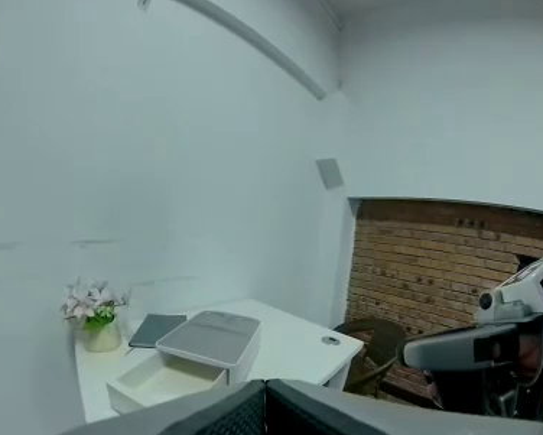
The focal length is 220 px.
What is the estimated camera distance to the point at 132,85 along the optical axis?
2.217 ft

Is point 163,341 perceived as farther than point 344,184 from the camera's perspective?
No

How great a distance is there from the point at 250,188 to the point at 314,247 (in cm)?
70.4

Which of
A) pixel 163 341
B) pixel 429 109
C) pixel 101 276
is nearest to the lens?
pixel 163 341

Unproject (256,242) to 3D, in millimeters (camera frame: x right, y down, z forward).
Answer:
(-77, 124, 1115)

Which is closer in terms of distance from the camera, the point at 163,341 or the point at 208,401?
the point at 208,401

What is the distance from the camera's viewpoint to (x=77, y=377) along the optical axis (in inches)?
17.65

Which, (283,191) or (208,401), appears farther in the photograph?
(283,191)

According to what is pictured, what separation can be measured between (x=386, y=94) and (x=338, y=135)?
1.596 ft

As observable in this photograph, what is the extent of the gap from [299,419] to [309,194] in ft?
4.820

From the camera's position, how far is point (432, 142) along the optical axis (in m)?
1.236

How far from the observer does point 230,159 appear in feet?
3.288

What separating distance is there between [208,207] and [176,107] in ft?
1.377

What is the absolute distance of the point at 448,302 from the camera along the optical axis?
1.131 meters

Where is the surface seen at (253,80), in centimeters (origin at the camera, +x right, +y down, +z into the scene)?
(-8.6, -72.6, 111.2)

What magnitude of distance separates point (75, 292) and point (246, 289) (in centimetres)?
77.0

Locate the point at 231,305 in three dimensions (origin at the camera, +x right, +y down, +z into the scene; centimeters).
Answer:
(-18.3, 40.0, 93.1)

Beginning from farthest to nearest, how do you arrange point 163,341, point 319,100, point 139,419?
1. point 319,100
2. point 163,341
3. point 139,419

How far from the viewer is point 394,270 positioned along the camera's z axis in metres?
1.410

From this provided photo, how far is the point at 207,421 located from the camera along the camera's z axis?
0.048 metres

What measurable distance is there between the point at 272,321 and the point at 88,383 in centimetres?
65.8

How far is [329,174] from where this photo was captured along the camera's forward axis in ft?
5.072

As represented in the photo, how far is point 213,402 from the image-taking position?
0.061m
